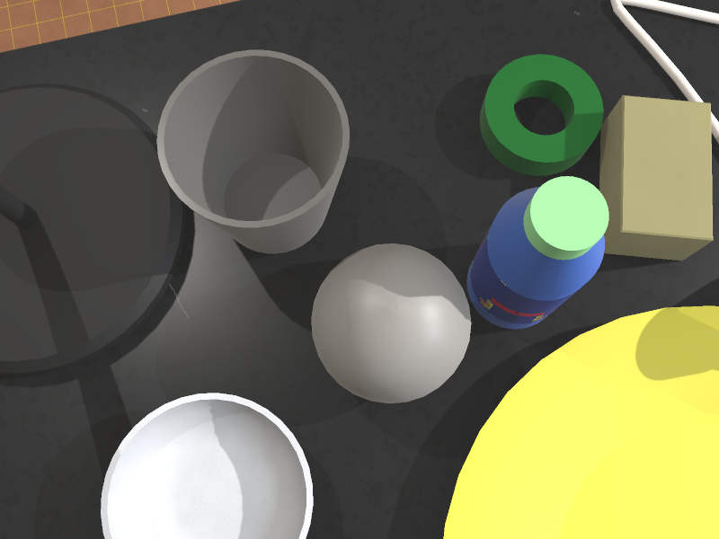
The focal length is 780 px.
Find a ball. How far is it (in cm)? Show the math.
Pixel: (391, 323)
Edges: (350, 255), (432, 391)
Size in pixels = sqrt((432 - 350)^2 + (391 - 255)^2) = 159 px
Physical size: about 7.1 cm
Distance = focal length * physical size / size in pixels = 780 * 7.1 / 159 = 34.8 cm
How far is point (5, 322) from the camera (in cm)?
38.7
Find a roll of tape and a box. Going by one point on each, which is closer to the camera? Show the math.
Roll of tape: at (552, 87), depth: about 42.4 cm
Box: at (657, 177), depth: about 38.4 cm
Depths: 38.4 < 42.4
Closer to the camera: box
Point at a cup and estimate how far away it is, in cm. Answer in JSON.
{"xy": [255, 147], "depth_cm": 41.7}
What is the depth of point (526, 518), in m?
0.37
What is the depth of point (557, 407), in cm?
38.0
